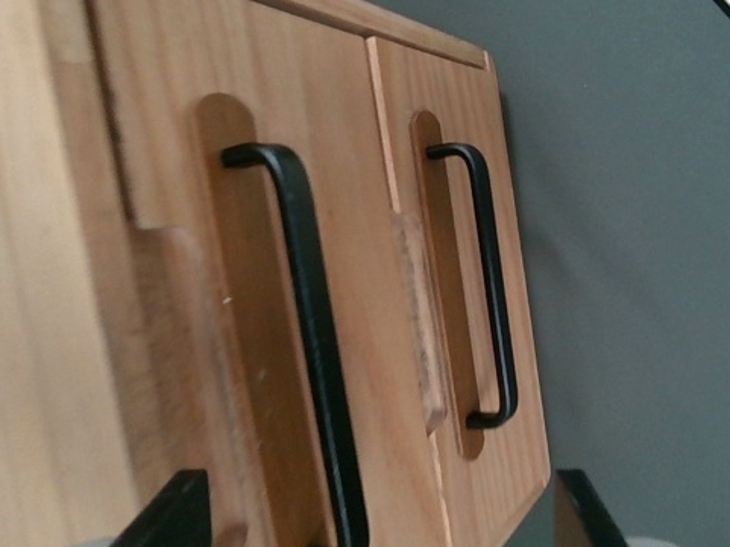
3D distance between point (536, 494) and point (173, 427):
0.314 meters
3D distance between point (457, 125) and point (319, 366):
0.224 meters
3D distance between point (28, 123) and point (129, 38):
0.041 meters
farther one between point (99, 300) and point (457, 125):
point (457, 125)
point (28, 123) distance to camera:
0.183 meters
